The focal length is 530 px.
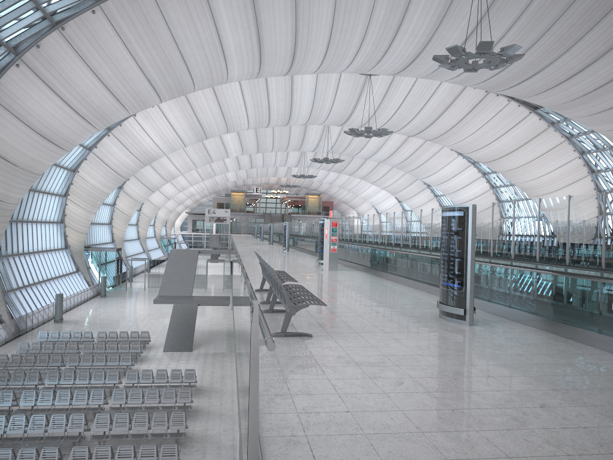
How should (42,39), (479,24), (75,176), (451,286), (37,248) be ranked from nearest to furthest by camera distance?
(451,286)
(42,39)
(479,24)
(37,248)
(75,176)

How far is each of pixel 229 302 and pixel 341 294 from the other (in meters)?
14.6

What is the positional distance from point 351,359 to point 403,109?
44.5m

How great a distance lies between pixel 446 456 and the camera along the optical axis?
3.39 meters

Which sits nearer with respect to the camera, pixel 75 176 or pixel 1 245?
pixel 1 245

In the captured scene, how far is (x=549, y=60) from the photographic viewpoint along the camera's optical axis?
31.1 meters

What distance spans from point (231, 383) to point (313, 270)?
6.71 meters

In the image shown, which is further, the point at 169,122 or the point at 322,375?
the point at 169,122

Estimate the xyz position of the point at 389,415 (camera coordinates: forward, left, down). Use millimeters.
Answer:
(4096, -640, 1434)

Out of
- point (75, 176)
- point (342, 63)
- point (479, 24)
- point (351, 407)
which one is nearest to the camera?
point (351, 407)

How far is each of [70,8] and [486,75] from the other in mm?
24371

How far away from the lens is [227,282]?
53155 millimetres

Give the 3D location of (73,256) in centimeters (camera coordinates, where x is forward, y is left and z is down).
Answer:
(4687, 2053, 230)

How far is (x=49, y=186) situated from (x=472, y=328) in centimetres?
3901

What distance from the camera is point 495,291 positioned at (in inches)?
380

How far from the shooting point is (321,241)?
67.8ft

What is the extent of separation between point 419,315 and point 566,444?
17.8 ft

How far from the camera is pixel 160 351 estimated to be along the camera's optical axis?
27.0 meters

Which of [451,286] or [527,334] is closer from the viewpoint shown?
[527,334]

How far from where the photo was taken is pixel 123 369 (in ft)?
72.3

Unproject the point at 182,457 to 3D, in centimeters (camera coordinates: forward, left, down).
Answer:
(1468, 344, 630)

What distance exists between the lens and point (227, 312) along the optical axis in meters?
40.2

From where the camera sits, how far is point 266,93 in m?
44.5
